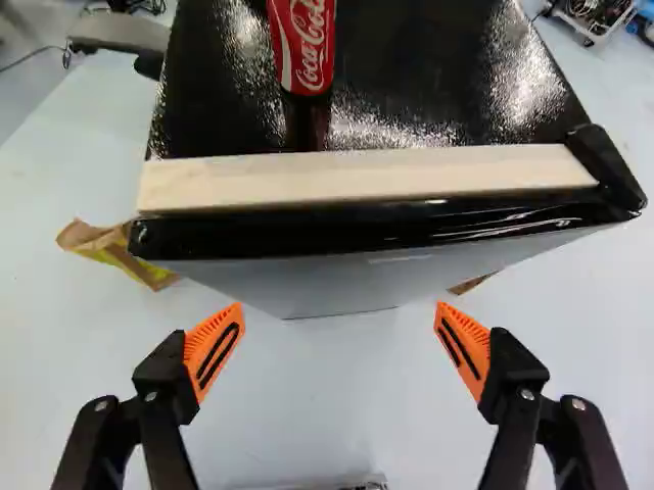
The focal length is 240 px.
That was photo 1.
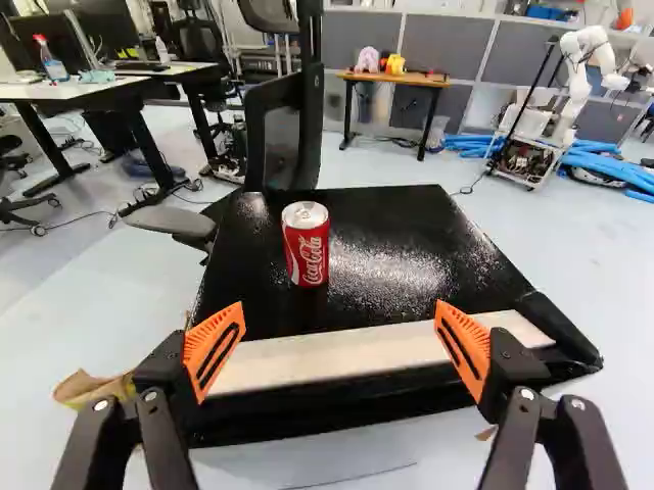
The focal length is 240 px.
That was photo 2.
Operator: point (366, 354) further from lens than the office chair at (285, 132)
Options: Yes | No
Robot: No
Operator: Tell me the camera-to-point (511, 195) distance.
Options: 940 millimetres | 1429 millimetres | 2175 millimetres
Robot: 2175 millimetres
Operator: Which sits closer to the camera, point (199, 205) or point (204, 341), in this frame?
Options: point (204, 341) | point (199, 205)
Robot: point (204, 341)
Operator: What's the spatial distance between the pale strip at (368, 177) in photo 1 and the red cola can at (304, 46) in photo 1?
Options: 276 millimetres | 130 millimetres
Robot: 130 millimetres
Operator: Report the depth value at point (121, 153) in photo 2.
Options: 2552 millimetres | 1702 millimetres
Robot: 2552 millimetres
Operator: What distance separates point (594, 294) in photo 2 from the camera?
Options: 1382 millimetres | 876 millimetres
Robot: 1382 millimetres
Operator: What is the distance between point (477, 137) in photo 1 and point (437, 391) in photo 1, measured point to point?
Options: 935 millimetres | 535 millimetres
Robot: 935 millimetres
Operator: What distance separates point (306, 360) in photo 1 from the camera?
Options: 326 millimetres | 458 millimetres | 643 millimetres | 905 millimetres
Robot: 905 millimetres
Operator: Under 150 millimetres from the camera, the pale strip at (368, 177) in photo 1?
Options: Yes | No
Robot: No
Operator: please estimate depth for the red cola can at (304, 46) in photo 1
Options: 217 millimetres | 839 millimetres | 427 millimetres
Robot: 217 millimetres
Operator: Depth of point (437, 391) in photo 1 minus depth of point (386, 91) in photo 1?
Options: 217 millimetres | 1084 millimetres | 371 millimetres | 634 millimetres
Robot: 634 millimetres
